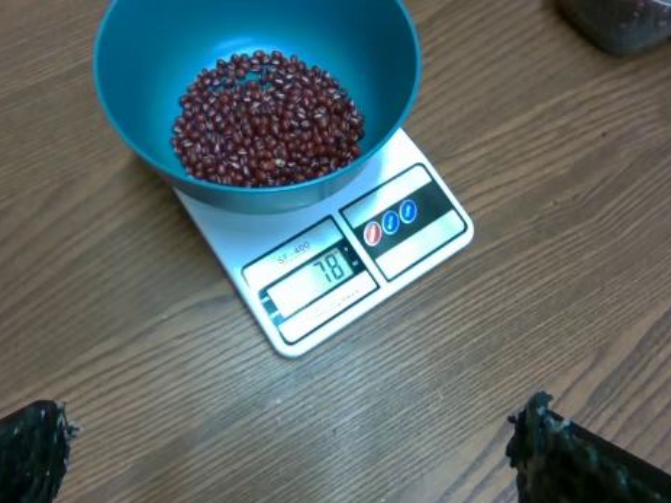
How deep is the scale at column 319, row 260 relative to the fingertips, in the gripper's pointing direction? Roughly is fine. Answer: 193 mm
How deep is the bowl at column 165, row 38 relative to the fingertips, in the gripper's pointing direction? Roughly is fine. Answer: 242 mm
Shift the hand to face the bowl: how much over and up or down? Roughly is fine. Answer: Left by 79 mm, up by 69 mm
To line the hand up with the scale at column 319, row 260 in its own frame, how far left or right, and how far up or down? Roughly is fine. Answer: Right by 14 mm, down by 55 mm
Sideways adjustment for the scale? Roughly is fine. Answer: Right by 14 mm
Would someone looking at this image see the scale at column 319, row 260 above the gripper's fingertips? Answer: Yes
